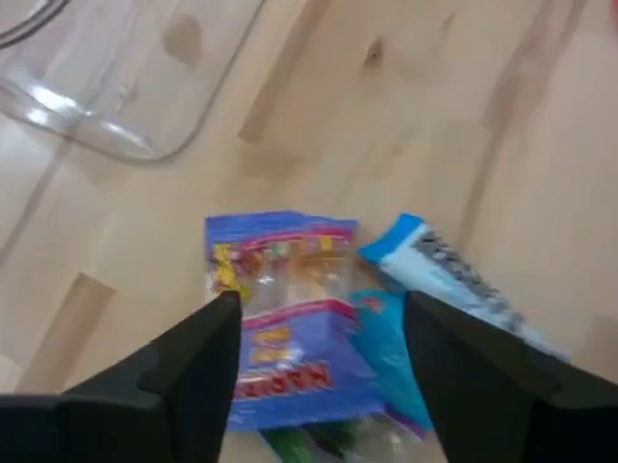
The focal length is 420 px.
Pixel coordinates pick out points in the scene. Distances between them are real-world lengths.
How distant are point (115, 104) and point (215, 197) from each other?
84 millimetres

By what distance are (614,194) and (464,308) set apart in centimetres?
8.4

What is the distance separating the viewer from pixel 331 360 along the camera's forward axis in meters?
0.16

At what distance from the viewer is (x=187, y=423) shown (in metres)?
0.07

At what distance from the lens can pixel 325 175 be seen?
203 millimetres

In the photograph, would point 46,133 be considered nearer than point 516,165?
No

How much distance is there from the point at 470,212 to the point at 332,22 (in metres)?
0.12

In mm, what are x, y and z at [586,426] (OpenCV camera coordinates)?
(33, 23, 51)

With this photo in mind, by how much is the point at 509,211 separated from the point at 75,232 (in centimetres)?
21.2

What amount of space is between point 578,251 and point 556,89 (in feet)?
0.25

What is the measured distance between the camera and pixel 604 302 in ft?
0.58

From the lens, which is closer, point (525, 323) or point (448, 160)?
point (525, 323)

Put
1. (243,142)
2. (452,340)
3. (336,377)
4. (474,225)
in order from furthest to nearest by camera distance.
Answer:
(243,142)
(474,225)
(336,377)
(452,340)

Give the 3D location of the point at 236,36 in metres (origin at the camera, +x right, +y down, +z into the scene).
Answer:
(-0.041, -0.108, 0.229)

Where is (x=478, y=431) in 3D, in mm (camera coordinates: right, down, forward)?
(29, 35, 74)

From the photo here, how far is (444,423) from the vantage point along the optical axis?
0.09 m

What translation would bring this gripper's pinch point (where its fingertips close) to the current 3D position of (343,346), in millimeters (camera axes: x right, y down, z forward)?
(9, 25, 55)

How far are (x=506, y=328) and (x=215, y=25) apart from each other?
0.699 feet

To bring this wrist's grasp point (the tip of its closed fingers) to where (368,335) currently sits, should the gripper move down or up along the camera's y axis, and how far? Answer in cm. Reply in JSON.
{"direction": "down", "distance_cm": 2.2}

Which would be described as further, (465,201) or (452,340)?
(465,201)

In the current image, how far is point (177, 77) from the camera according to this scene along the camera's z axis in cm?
22.7

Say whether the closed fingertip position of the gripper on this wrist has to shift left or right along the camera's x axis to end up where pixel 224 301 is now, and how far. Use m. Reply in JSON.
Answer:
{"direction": "left", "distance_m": 0.024}

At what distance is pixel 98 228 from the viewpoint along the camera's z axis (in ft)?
0.69

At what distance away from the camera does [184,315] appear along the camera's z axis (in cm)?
19.4

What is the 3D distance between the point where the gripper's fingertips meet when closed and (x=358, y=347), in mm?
69

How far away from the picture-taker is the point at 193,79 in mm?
225

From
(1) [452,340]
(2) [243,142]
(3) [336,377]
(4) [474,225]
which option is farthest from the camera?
(2) [243,142]
